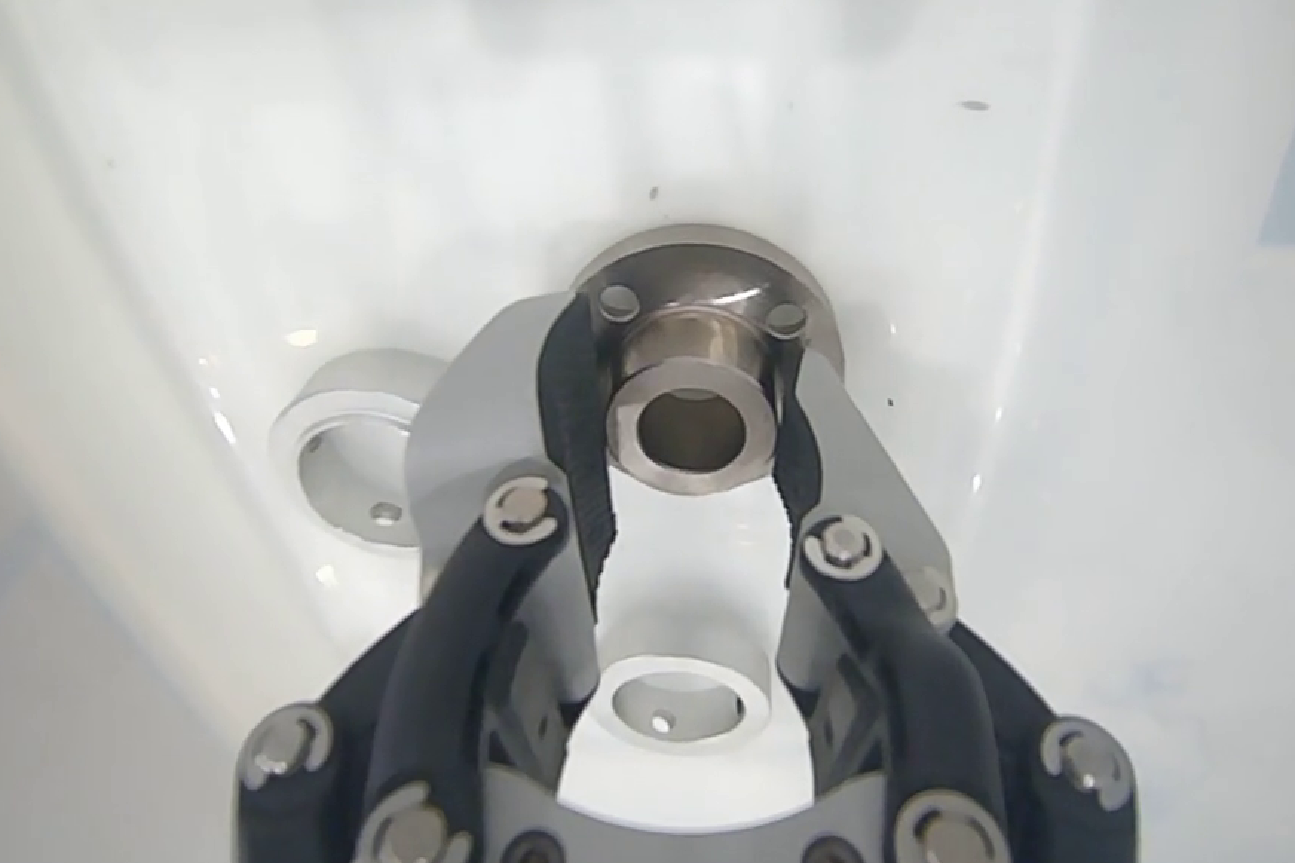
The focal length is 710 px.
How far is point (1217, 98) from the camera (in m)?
0.106
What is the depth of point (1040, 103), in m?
0.109
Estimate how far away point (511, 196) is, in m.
0.123
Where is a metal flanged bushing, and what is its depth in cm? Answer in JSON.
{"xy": [695, 311], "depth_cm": 12.5}
